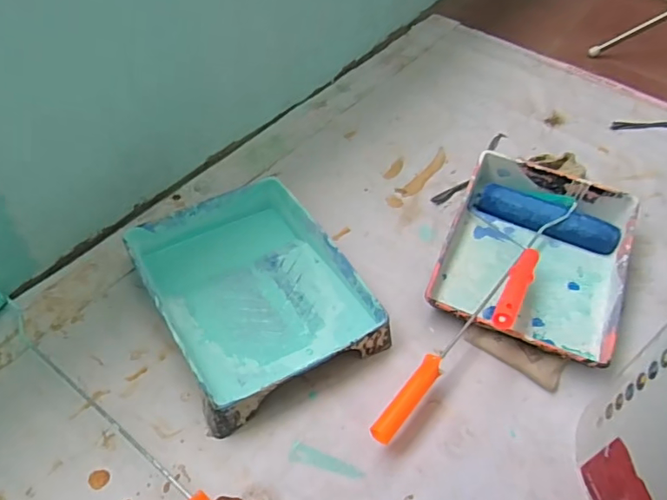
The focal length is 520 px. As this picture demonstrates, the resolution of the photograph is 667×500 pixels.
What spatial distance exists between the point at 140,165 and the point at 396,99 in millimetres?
563

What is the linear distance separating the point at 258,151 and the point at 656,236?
0.74 metres

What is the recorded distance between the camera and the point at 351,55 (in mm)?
1178

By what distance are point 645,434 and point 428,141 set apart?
2.232 feet

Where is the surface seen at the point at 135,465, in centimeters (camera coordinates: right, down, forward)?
(-24.5, 26.7, 61.8)

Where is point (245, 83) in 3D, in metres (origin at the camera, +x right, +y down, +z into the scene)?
(-0.161, -0.299, 0.955)

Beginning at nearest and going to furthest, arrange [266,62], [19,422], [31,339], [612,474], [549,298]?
[612,474]
[19,422]
[31,339]
[549,298]
[266,62]

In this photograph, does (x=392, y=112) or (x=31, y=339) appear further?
(x=392, y=112)

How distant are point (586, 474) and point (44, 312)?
0.77 meters

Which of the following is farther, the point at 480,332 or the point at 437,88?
the point at 437,88

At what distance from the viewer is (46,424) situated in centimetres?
63.7

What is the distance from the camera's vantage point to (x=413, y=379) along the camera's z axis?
0.67 m

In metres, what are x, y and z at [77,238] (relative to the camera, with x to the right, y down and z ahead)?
(-0.401, -0.017, 0.805)

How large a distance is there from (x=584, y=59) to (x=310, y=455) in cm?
114.0

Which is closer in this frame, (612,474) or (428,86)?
(612,474)

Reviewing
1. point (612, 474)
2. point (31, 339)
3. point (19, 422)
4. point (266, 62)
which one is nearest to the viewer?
point (612, 474)

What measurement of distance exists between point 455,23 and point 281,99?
56.5 centimetres

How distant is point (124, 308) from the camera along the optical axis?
2.515 ft

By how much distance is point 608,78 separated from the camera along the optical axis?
1.22 m

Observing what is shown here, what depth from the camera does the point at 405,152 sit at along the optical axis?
3.394 feet

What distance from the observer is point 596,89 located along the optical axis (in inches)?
46.13

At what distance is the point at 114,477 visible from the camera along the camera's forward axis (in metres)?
0.61

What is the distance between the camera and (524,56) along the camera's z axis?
124.8cm
